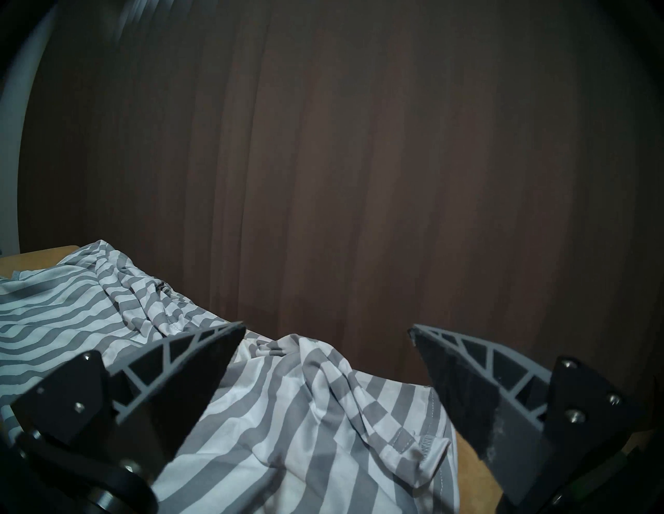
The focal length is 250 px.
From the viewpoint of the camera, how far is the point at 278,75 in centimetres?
81.3

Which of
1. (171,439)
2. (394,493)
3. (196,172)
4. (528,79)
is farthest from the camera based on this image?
(196,172)

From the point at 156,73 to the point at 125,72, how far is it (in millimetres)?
456

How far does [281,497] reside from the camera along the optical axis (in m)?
0.129

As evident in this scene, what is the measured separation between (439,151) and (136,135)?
152.3cm

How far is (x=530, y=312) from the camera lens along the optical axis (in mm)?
601

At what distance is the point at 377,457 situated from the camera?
0.538ft

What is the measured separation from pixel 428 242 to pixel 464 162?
0.230m

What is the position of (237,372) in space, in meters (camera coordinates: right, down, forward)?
(-0.085, 0.111, 0.229)

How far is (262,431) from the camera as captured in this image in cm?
17.5

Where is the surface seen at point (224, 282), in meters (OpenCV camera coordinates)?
(-0.443, 0.115, 1.061)

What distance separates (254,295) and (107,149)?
1.455 m

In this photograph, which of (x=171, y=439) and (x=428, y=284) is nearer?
(x=171, y=439)

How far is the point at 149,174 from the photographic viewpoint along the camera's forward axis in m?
1.199

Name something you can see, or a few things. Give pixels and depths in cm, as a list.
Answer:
- dark curtain [359, 161]: 74.1 cm

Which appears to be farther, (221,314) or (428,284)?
(221,314)

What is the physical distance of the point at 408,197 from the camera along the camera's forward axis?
0.695 metres

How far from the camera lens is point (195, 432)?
0.538ft
